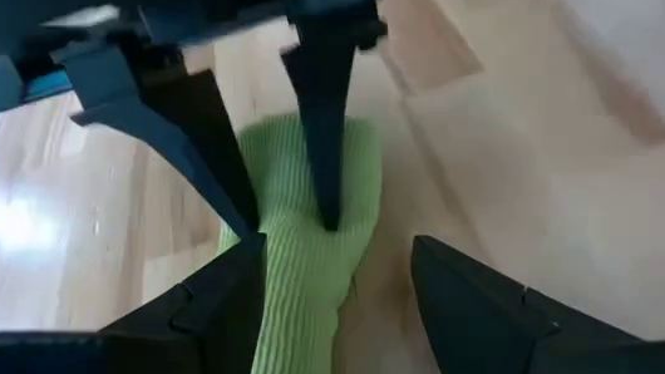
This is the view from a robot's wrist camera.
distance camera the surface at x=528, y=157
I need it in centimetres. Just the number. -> 15.4
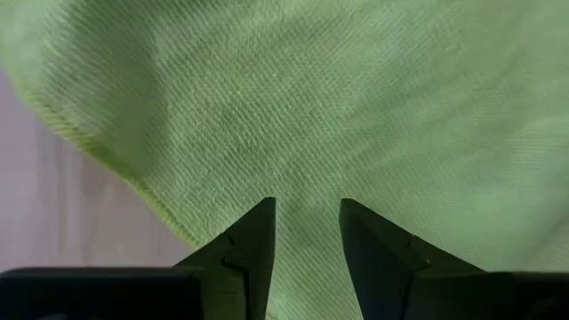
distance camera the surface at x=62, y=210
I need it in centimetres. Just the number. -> 10.9
